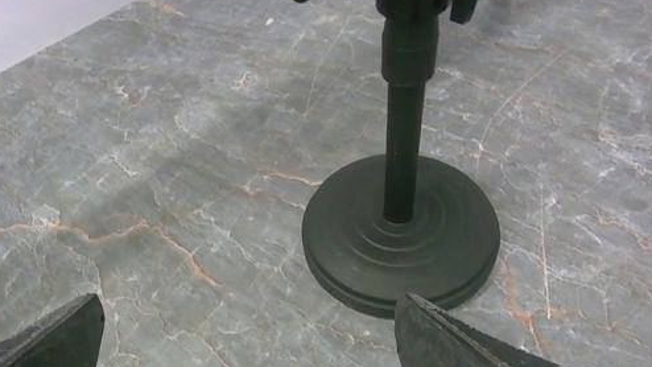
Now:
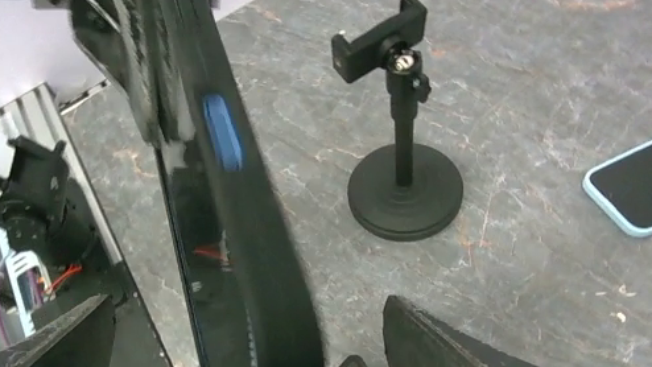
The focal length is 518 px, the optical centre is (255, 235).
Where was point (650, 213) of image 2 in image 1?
out of view
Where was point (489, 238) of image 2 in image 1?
[559, 301]
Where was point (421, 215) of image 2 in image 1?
[438, 270]
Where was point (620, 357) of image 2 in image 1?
out of view
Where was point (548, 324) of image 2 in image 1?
out of view
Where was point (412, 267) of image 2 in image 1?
hidden
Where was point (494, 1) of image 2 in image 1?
out of view
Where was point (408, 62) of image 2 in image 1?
out of view
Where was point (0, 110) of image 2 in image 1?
out of view
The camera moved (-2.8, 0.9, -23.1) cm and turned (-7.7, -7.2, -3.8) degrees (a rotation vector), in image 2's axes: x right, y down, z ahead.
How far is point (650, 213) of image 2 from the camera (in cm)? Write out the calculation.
Match in image 1: out of view, so can't triangulate
Depth by eye ≈ 44.5 cm
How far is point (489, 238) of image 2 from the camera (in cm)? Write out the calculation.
Match in image 1: (559, 301)
Lens distortion: small
With the camera's turn undone = (559, 301) rotated by (7.7, 7.2, 3.8) degrees = (647, 257)
Parallax in x = 647 - 489 = 158 px
Pixels from centre = 647 - 255 = 392 px
Depth = (focal length * move right - pixels from centre * move ahead) / parallax = (518 * (-2.8) - 392 * (-23.1)) / 158 = (-1450.4 - (-9055.2)) / 158 = 7604.8 / 158 = 48.1 cm
